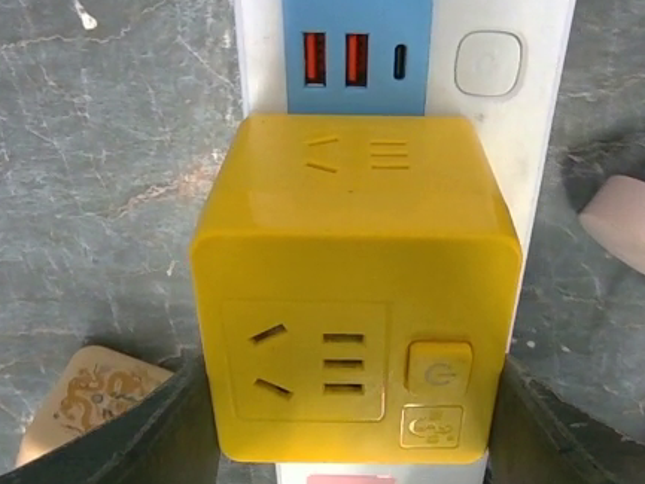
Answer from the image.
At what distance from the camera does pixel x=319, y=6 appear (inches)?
5.7 in.
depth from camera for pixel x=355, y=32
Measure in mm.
147 mm.
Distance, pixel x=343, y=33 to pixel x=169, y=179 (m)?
0.093 m.
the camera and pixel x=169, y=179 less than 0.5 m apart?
Yep.
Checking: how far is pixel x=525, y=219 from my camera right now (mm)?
169 mm.
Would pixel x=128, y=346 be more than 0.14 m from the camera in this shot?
Yep.
